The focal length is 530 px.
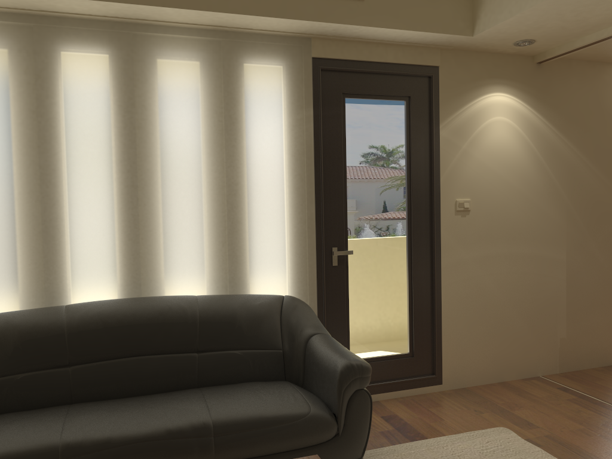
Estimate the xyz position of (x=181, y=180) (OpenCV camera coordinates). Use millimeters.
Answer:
(-791, -314, 3380)

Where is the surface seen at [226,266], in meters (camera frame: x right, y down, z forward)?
(-0.52, 0.25, 3.49)

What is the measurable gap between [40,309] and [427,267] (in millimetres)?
2625

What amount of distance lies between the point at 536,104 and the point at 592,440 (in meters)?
2.52

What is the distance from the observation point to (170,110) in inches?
132

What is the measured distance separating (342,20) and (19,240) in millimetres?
2385

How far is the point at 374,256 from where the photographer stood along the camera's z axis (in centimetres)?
391

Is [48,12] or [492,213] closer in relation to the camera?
[48,12]

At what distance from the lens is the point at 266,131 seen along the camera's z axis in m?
3.54

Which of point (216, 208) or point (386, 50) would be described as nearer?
point (216, 208)

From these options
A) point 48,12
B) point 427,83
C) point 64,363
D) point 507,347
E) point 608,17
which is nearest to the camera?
point 64,363

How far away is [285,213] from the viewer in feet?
11.8

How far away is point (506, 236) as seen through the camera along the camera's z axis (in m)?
4.22

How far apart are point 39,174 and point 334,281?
79.5 inches

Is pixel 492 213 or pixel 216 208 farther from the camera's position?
pixel 492 213

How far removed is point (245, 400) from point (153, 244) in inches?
47.6

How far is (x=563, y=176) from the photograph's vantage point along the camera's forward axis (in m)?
4.37

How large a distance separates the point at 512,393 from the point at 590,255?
1.43m

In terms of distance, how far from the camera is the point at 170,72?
10.9 ft

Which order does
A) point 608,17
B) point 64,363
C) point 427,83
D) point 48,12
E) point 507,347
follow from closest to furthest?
point 64,363, point 48,12, point 608,17, point 427,83, point 507,347

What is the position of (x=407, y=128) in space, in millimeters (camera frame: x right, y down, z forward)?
(754, -754, 3944)

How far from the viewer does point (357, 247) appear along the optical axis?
387 cm

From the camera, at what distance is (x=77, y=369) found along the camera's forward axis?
2.81 meters
